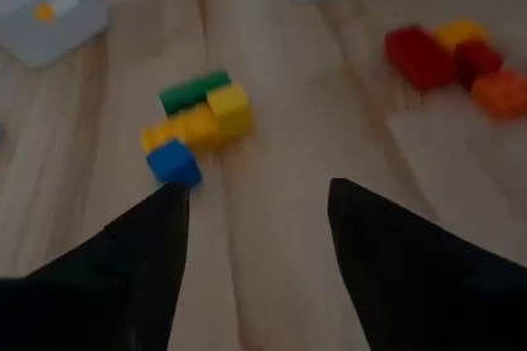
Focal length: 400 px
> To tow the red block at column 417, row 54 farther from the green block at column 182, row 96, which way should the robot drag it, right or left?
right
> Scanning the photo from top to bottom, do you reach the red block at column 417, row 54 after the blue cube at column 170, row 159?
no
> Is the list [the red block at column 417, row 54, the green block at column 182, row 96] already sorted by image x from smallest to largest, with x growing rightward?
no
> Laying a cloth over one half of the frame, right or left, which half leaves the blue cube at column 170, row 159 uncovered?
right
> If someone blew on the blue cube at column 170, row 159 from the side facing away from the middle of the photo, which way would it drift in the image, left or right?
right
